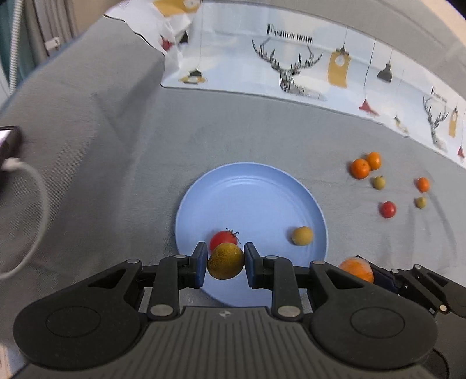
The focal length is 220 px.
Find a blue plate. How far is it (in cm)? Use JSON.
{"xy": [256, 200], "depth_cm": 29.5}
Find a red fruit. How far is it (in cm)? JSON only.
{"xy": [225, 236], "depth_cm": 24.4}
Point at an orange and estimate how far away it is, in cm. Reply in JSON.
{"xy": [360, 169], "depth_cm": 33.8}
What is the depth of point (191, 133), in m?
0.35
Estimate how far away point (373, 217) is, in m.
0.31
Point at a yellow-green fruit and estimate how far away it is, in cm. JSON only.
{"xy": [225, 262], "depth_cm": 13.4}
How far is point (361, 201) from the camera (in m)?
0.33
